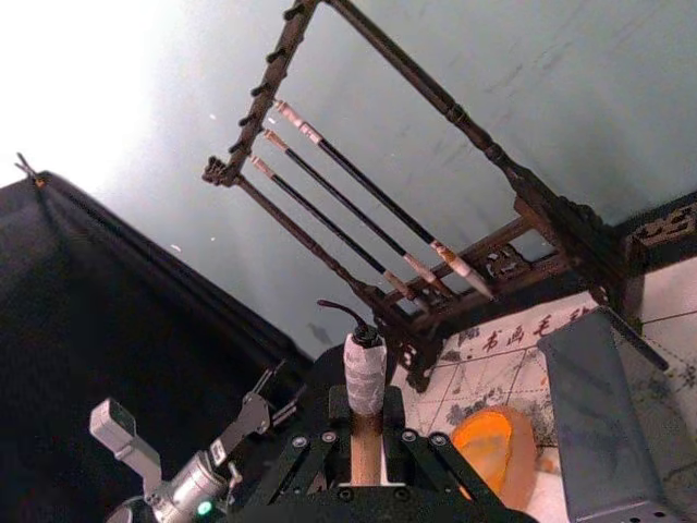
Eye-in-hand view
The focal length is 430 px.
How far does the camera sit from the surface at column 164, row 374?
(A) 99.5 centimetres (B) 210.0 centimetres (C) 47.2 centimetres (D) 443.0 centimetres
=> (A)
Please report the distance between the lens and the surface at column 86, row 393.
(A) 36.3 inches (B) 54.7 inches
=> (A)
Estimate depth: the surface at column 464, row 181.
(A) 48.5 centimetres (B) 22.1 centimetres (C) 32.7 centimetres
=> (A)
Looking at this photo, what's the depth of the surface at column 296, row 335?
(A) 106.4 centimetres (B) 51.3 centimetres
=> (A)
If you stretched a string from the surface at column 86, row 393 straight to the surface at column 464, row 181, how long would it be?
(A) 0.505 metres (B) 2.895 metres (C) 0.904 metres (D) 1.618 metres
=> (C)
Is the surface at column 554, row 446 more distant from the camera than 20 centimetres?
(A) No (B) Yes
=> (B)
